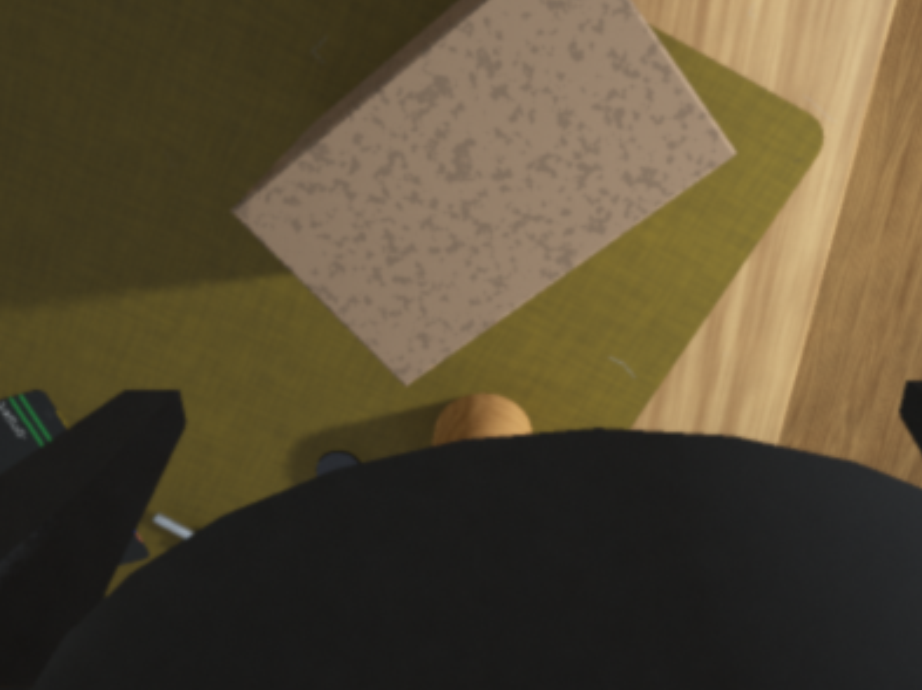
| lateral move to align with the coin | left by 0.074 m |
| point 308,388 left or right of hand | left |
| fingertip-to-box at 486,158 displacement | left by 0.009 m / up by 0.007 m / forward by 0.083 m |
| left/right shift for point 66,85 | left by 0.143 m |
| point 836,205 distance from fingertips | 0.202 m |
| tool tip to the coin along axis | 0.164 m |
